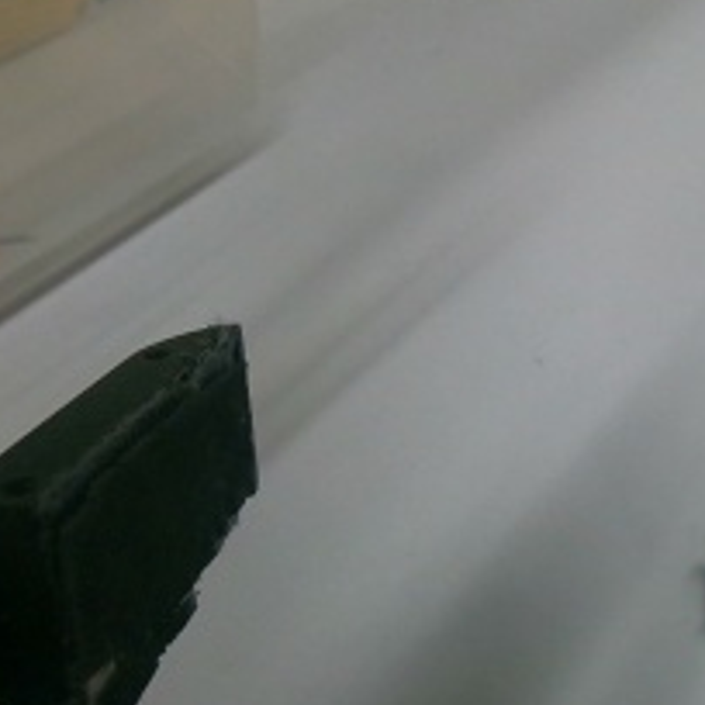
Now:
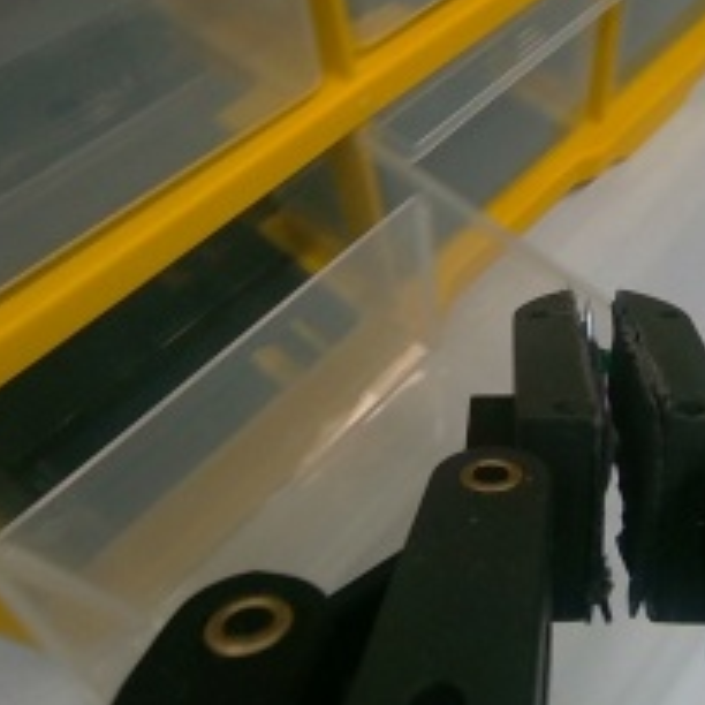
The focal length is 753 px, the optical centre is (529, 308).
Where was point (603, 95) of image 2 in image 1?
out of view
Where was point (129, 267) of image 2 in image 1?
out of view
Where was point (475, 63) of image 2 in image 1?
out of view
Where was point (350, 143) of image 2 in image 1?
out of view
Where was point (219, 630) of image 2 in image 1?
on the gripper
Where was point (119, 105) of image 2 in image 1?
out of view
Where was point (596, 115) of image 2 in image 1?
out of view
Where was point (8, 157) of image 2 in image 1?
out of view
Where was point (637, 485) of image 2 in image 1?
on the gripper
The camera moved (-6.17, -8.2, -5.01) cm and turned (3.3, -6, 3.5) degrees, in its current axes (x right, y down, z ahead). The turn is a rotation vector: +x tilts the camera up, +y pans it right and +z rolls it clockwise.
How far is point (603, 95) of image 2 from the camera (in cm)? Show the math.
Same point in image 1: out of view, so can't triangulate
Depth by eye ≈ 30.1 cm
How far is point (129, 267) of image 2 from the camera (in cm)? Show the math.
Same point in image 1: out of view, so can't triangulate
Depth by eye ≈ 15.2 cm
